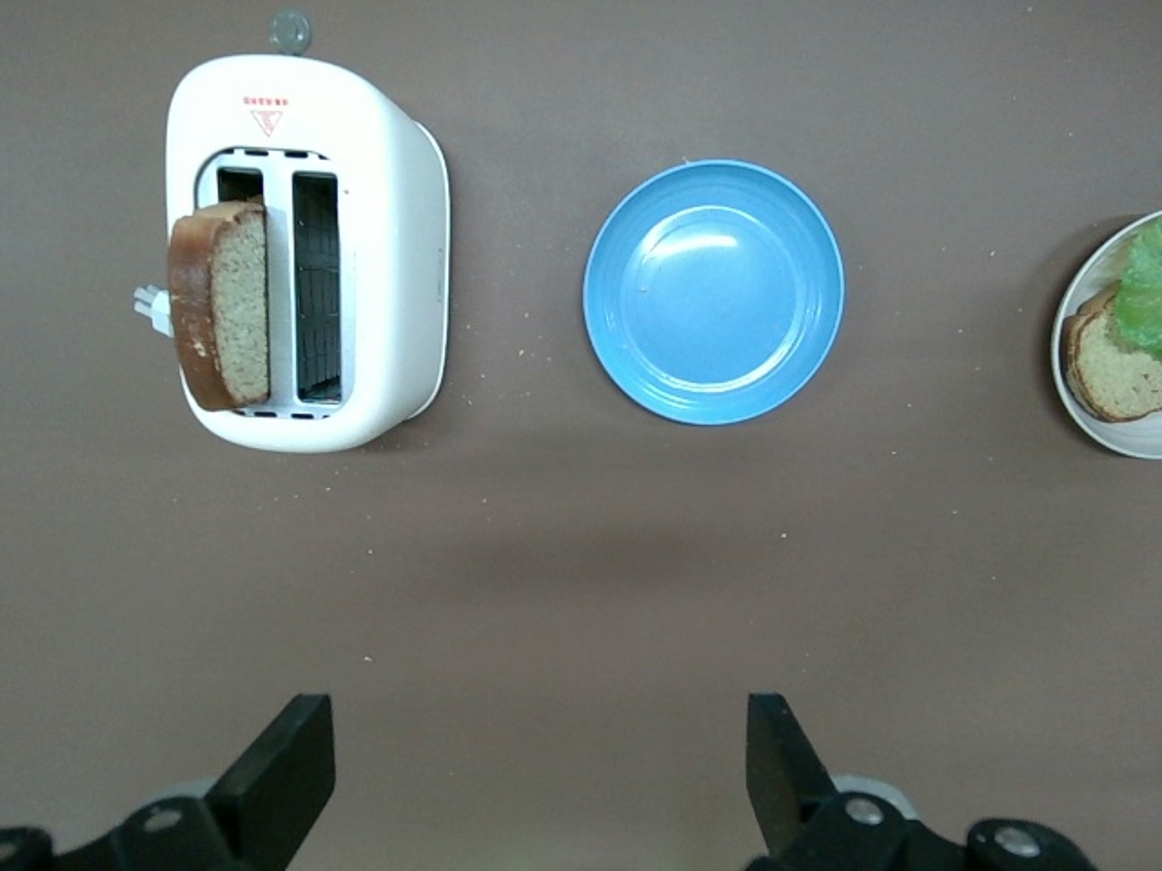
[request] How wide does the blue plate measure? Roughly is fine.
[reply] 20 centimeters
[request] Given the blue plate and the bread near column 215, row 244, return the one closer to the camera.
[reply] the bread
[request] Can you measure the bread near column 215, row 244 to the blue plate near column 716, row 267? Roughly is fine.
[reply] 35 centimeters
